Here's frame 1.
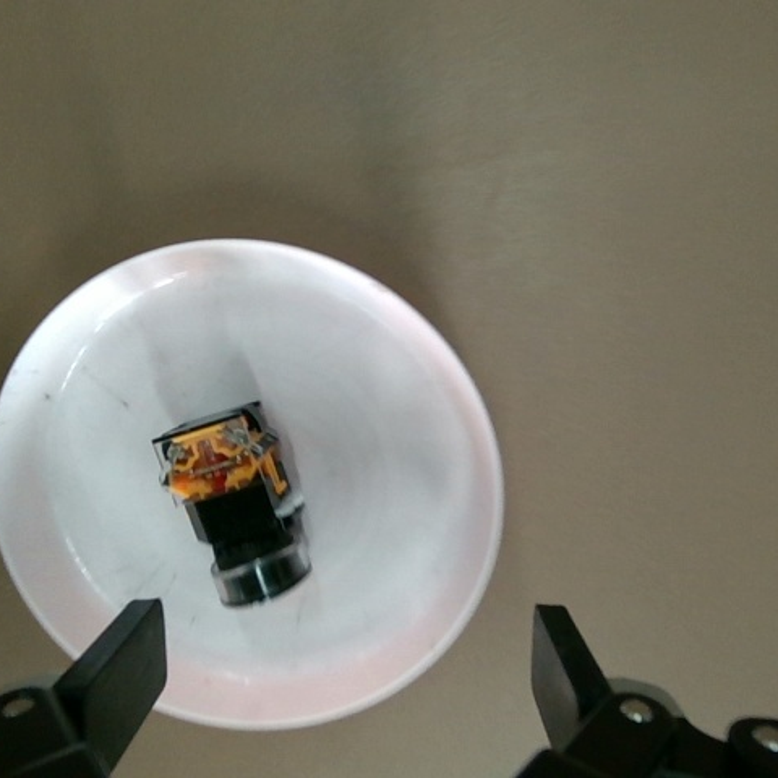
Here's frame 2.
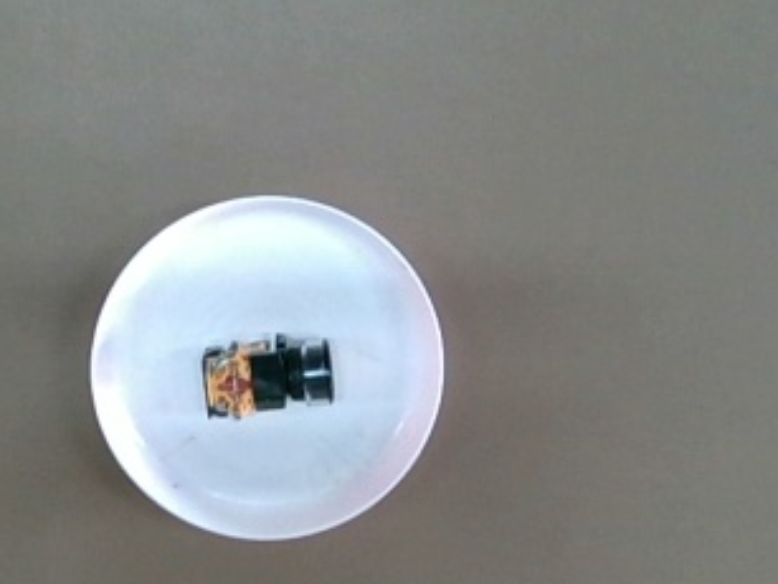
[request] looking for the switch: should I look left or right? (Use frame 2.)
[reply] left
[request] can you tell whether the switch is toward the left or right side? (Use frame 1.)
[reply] left
